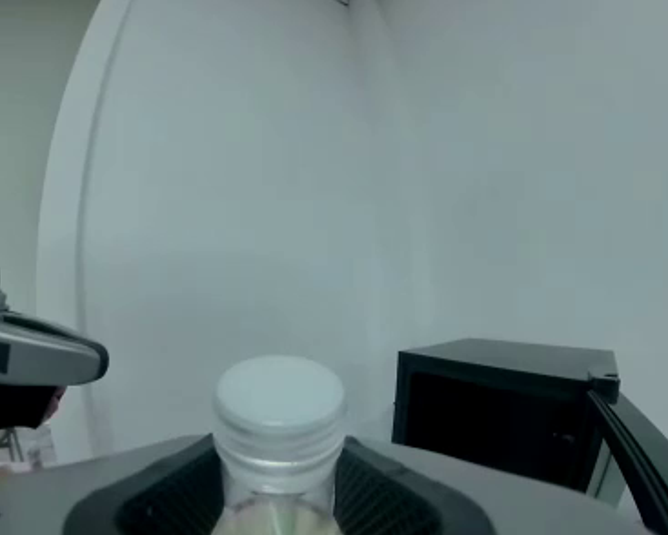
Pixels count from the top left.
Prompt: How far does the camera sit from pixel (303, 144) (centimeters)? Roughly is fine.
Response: Somewhere near 88 centimetres.

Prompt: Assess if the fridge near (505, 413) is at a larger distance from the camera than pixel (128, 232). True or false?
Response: false

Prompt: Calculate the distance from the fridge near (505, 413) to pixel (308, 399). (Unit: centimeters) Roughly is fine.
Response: Best guess: 50 centimetres.

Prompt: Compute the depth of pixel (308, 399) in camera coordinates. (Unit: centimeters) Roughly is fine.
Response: Pixel (308, 399) sits about 8 centimetres away.

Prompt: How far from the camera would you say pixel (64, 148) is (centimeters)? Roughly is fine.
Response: 46 centimetres.

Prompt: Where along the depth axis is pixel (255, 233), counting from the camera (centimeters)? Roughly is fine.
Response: Close to 74 centimetres.

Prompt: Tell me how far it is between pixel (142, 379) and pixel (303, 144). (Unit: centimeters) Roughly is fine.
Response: 83 centimetres or so.

